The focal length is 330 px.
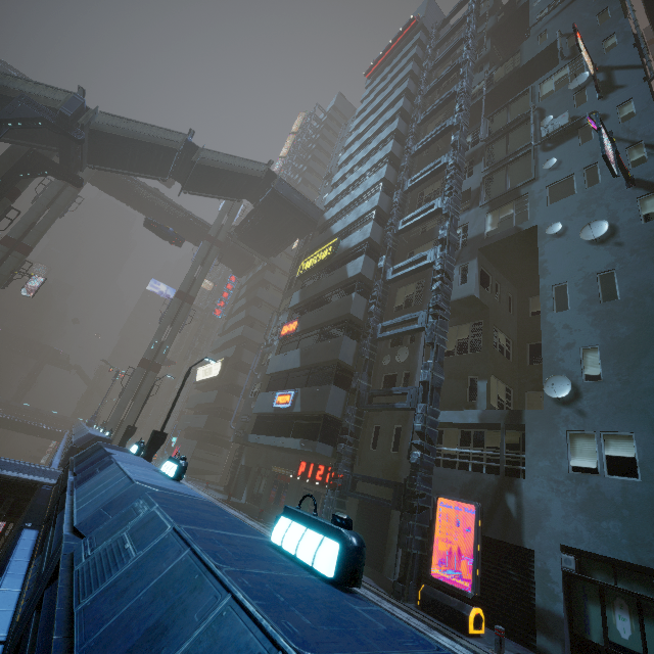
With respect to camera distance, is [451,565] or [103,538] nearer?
[103,538]

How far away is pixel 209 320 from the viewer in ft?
251

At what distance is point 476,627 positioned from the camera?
9188 millimetres

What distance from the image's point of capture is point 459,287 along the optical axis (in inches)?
696

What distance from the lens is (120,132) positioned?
23781mm

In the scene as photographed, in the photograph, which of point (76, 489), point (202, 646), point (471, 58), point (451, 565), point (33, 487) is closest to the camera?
point (202, 646)

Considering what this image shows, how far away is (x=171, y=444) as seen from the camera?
44.6 metres

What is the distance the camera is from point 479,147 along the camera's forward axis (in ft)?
72.0

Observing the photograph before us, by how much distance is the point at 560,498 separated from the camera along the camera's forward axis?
33.8 feet

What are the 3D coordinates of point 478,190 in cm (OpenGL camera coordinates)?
(930, 836, -2005)

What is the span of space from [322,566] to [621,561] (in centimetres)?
1092

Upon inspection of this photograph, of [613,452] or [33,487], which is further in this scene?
[33,487]

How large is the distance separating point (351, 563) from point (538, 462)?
1131 cm

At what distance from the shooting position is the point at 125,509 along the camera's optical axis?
179 inches

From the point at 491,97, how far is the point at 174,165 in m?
26.1

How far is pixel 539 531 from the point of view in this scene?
407 inches

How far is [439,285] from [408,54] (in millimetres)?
31705

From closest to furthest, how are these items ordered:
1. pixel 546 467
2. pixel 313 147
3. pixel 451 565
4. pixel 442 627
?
pixel 442 627 → pixel 546 467 → pixel 451 565 → pixel 313 147

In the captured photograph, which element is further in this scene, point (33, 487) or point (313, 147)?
point (313, 147)

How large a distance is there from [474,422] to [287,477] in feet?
45.7

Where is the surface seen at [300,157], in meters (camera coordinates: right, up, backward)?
(-4.73, 30.68, -59.31)

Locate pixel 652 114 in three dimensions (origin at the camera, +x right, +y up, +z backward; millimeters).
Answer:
(13553, 8830, -13617)

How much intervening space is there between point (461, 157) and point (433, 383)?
14.8 metres
